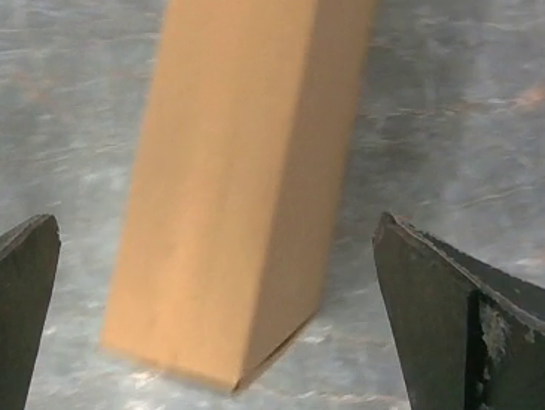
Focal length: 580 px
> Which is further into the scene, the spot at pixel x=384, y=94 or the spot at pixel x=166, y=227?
The spot at pixel x=384, y=94.
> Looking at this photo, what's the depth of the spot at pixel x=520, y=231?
0.382 metres or so.
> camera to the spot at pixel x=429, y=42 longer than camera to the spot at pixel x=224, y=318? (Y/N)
Y
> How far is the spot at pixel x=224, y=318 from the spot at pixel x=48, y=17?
It comes to 0.334 metres.
